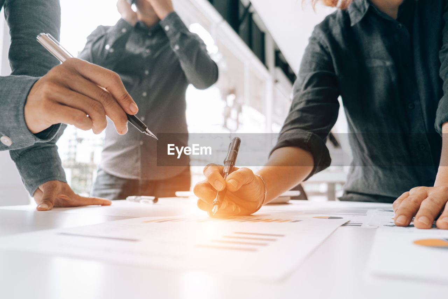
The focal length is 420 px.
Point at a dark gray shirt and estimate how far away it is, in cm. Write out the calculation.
Position in the image: (150, 88)
Endpoints: (140, 178), (169, 14)
Size in the image = √((169 − 140)² + (178 − 14)²) = 167 px
True size ≈ 54.2 cm
Distance from the camera = focal length × true size / size in the image = 420 × 54.2 / 167 = 136.3 cm
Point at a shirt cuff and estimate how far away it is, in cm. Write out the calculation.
Position in the image: (307, 145)
Endpoints: (280, 133), (330, 162)
Size in the image = √((330 − 280)² + (162 − 133)²) = 58 px
True size ≈ 13.1 cm
Distance from the camera = focal length × true size / size in the image = 420 × 13.1 / 58 = 94.9 cm
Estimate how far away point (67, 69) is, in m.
0.63
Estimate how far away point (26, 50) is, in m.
0.87
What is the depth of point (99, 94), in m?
0.65
